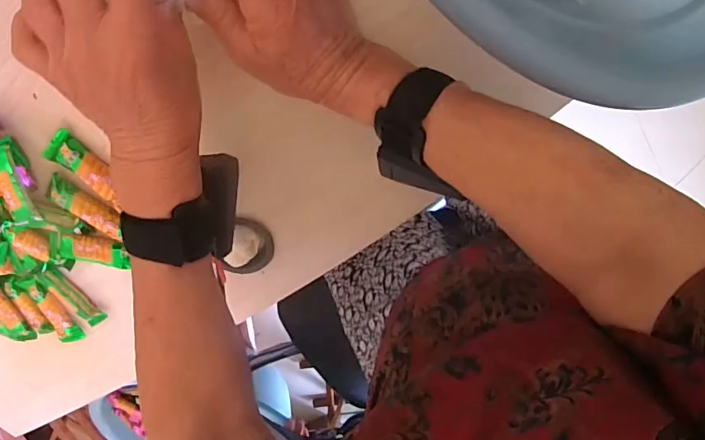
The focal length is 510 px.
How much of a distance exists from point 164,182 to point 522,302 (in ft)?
0.775

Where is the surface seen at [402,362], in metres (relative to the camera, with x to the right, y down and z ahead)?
(0.039, 0.103, 0.358)

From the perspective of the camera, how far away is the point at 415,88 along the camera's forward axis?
285 mm

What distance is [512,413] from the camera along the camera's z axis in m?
0.207

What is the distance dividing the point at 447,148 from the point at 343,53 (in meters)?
0.085

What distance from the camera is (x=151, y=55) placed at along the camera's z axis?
232mm

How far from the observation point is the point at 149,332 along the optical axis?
0.291 meters

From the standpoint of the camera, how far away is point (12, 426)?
594mm

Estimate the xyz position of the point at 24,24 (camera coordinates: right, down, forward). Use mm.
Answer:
(-172, -102, 213)

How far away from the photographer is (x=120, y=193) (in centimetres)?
27.6

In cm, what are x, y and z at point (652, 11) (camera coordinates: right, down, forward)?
(21.6, -13.2, 28.4)

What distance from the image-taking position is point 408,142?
291 millimetres

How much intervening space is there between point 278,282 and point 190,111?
8.78 inches

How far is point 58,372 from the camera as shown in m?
0.550

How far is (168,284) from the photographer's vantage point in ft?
0.939
